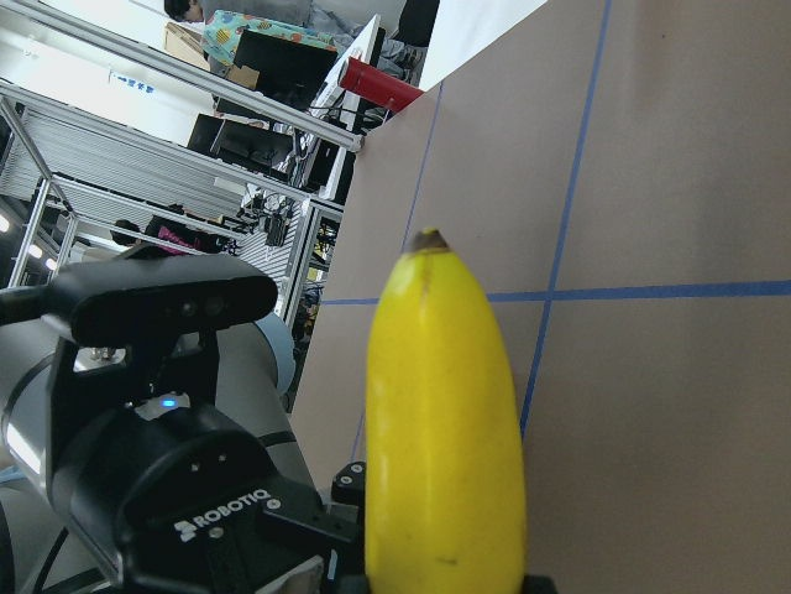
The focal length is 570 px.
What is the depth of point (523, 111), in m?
0.72
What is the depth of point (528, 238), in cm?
64.0
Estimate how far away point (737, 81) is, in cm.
44.4
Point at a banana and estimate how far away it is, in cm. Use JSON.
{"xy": [446, 519], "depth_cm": 13.3}
